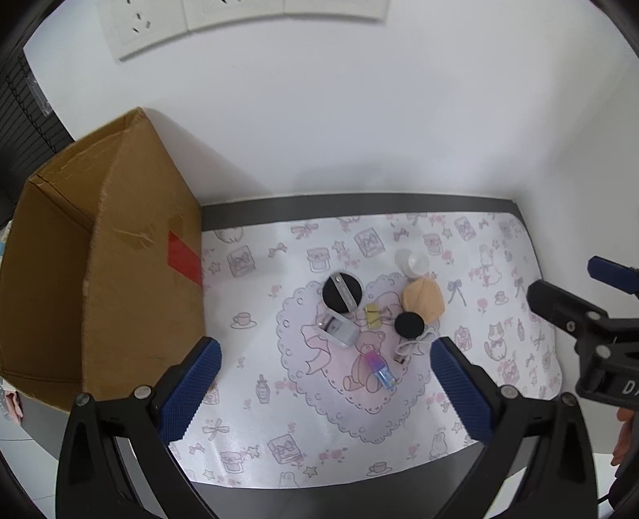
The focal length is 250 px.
Input: How far is the peach sponge seen at (424, 302) from the yellow clip seen at (373, 316), in cm? Leave out the unit.
Output: 7.2
Input: Can you tell how far the black round lid seen at (342, 293) is from the camera, in cm? Leave out the unit.
Output: 30.9
Input: What distance separates the pink-blue tube seen at (381, 369) from the camera, in cm? Leave out the unit.
Output: 27.2
Input: Quick sanity check: the patterned white mat seen at (279, 424) more than 20cm out from the camera? Yes or no?
Output: Yes
Input: What's the z-distance of the open cardboard box seen at (116, 282) from the camera, in cm? Leave out the unit.
Output: 13.3
